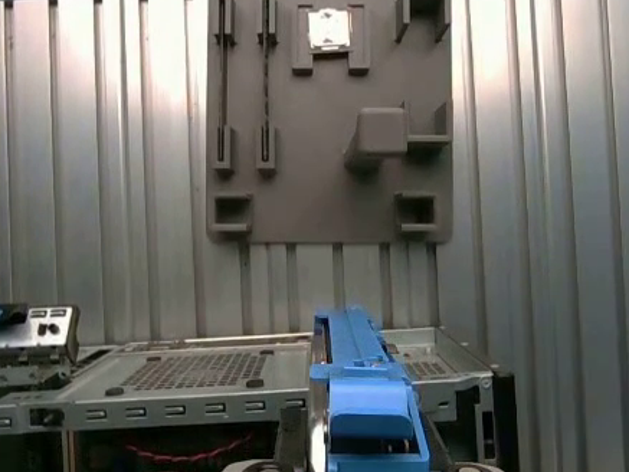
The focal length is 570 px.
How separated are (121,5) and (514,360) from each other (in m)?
0.456

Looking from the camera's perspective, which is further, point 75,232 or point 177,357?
point 75,232

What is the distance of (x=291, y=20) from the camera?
0.471 metres

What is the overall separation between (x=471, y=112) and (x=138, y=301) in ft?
1.073

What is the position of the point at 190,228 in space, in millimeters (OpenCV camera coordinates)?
(-106, -7, 486)

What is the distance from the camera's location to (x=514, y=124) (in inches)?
19.09

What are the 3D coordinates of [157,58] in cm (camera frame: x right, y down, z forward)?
(-13.6, -15.4, 48.6)

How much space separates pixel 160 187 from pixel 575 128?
0.359m

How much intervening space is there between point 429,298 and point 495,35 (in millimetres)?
234

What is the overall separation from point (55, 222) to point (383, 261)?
285 mm

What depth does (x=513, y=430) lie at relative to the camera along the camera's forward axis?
0.317 metres

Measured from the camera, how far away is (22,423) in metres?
0.316

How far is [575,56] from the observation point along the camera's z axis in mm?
484

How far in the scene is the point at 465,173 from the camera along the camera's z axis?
1.592 feet

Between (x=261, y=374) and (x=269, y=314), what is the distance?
13.4 cm

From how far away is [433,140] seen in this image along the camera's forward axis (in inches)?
17.35

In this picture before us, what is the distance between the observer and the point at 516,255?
1.590 ft

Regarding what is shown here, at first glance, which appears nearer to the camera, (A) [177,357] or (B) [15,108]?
(A) [177,357]

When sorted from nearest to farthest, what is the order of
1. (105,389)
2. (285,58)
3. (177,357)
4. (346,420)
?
1. (346,420)
2. (105,389)
3. (177,357)
4. (285,58)

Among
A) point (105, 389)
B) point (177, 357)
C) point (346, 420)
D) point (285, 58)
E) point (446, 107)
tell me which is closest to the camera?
point (346, 420)

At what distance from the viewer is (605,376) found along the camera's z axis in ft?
1.587

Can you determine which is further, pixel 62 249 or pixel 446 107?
pixel 62 249

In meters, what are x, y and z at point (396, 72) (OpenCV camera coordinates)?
(0.069, -0.138, 0.478)
